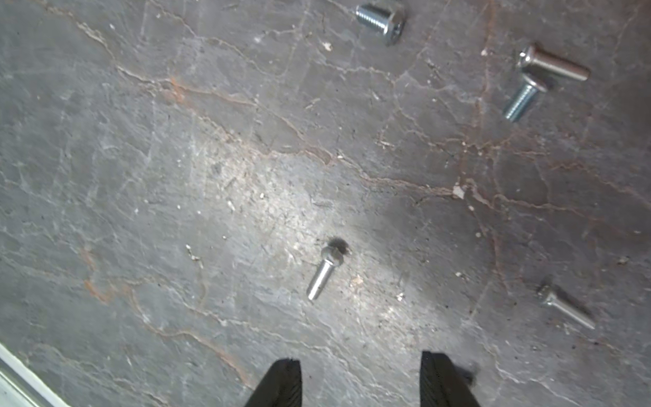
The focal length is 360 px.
- the spot at pixel (83, 314) camera depth: 19.0 centimeters
- the spot at pixel (481, 66) ↔ the spot at pixel (202, 268) distance: 14.1 centimeters
- the spot at pixel (83, 314) ↔ the spot at pixel (644, 120) distance: 25.4 centimeters
- nearer the camera, the spot at pixel (389, 176) or the spot at pixel (92, 385): the spot at pixel (389, 176)
- depth of the spot at pixel (644, 120): 11.1 centimeters
- depth at the spot at pixel (202, 268): 16.8 centimeters
- the spot at pixel (376, 287) to the spot at pixel (92, 385) dist: 15.8 centimeters
- range to the spot at pixel (481, 66): 12.0 centimeters
